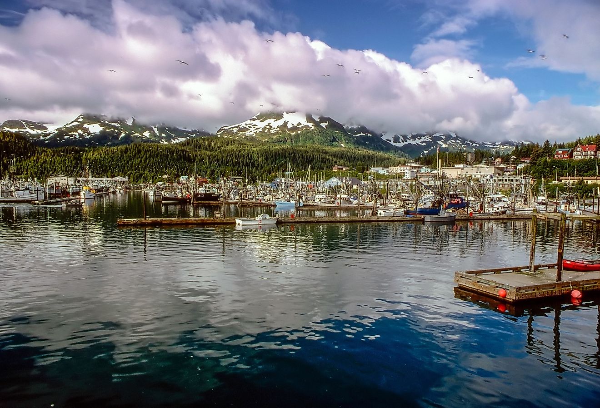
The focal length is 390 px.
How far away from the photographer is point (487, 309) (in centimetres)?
2647

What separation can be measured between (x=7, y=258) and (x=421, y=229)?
61.8 m

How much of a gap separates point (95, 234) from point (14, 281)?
2879cm

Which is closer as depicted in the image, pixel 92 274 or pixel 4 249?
pixel 92 274

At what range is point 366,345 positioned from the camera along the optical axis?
20.2 m

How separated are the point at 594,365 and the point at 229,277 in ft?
83.2

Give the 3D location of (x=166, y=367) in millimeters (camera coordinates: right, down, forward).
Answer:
(-5978, 7318, 17500)

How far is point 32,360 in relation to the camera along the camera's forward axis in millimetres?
18016

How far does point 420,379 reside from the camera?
17.2m

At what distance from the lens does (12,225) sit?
223 feet

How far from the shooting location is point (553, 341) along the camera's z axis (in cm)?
2155

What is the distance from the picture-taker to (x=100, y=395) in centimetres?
1527

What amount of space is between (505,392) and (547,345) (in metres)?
6.80

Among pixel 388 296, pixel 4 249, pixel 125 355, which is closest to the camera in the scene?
pixel 125 355

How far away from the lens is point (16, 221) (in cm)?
7344

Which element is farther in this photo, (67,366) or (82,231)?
(82,231)

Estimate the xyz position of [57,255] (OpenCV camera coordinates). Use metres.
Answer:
(-26.35, 5.57, 42.66)

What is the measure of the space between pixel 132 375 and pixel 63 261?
28132 millimetres

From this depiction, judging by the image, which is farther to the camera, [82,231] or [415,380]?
[82,231]

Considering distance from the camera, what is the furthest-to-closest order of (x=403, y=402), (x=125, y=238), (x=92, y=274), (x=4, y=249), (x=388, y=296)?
(x=125, y=238) > (x=4, y=249) > (x=92, y=274) > (x=388, y=296) > (x=403, y=402)

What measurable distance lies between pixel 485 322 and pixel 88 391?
2154 cm

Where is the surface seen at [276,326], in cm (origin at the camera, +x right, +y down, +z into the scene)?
(-135, 709, 2261)

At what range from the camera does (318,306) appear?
26516 millimetres
